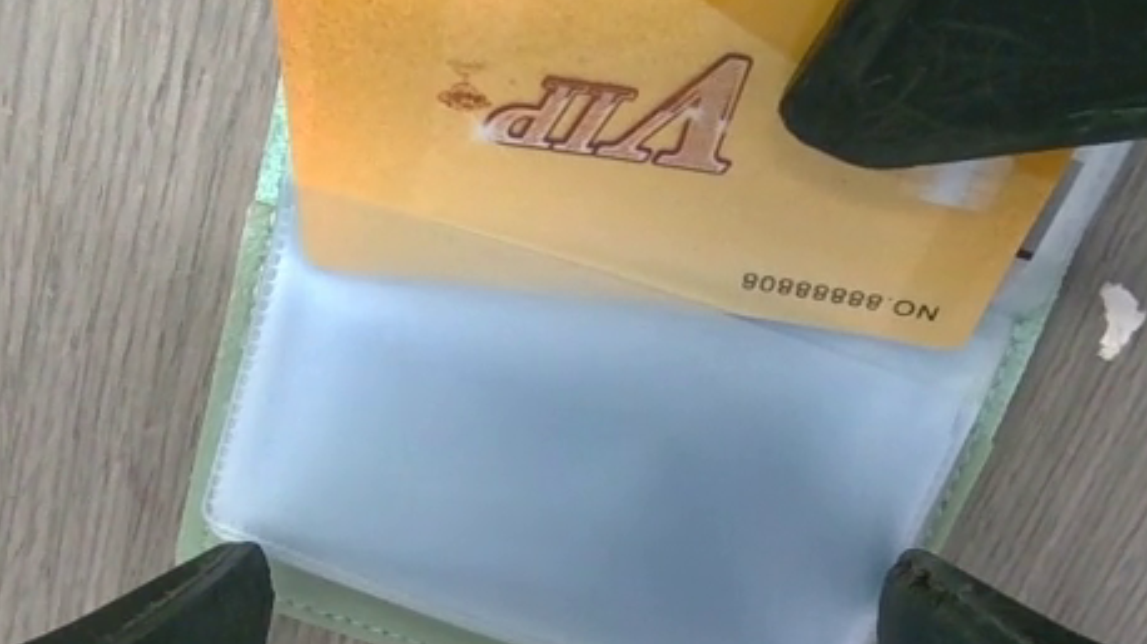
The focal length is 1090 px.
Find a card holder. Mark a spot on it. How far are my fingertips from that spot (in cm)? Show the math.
Where the fingertips would meet: at (563, 571), depth ≈ 14.9 cm
Card holder: at (587, 494), depth ≈ 15.2 cm
Forward = object depth − fingertip depth = 15.2 − 14.9 = 0.3 cm
Right of the fingertips ≈ 0.3 cm
Down from the fingertips ≈ -1.0 cm
Total distance = √(forward² + right² + down²) = √(0.3² + 0.3² + (-1.0)²) = 1.1 cm
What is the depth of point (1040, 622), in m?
0.111
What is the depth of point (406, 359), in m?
0.146
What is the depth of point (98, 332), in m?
0.147
